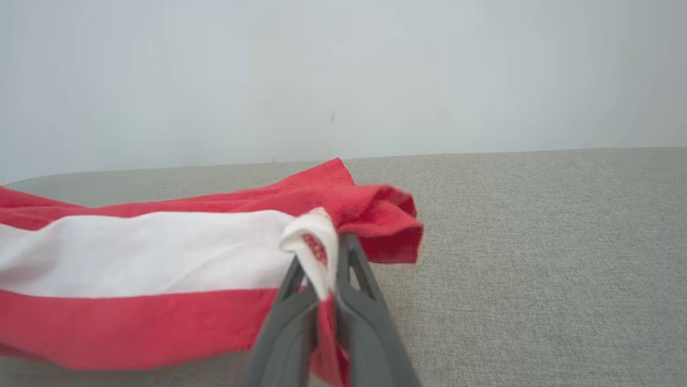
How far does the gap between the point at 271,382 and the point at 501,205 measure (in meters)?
0.282

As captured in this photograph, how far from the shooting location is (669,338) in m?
0.174

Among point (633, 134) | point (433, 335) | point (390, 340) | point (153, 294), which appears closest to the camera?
point (390, 340)

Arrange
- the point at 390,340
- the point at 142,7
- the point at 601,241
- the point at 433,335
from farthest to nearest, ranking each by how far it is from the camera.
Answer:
the point at 142,7 > the point at 601,241 > the point at 433,335 > the point at 390,340

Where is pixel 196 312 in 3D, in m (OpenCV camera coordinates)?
(-0.047, 0.038, 0.110)

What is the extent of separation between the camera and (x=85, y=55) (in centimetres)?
64.7

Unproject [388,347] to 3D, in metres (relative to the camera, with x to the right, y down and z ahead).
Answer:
(0.008, 0.029, 0.063)

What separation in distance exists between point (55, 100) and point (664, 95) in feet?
3.401

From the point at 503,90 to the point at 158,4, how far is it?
0.549 metres

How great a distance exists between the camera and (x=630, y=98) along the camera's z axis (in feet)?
1.716

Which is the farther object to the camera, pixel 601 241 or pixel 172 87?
pixel 172 87

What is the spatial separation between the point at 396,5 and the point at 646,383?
520mm

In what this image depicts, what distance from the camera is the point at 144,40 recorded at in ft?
2.024

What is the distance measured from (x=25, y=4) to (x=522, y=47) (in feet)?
2.681

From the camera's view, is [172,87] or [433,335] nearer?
[433,335]

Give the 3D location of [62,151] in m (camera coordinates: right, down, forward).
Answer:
(-0.593, -0.089, 0.753)

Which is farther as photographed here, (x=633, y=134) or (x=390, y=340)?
(x=633, y=134)

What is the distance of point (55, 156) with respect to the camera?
762 mm

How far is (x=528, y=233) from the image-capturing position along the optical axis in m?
0.262

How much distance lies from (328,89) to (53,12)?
0.490 metres

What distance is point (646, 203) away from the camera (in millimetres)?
282

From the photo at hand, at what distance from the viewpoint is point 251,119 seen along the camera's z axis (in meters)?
0.645

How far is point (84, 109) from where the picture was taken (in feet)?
2.289
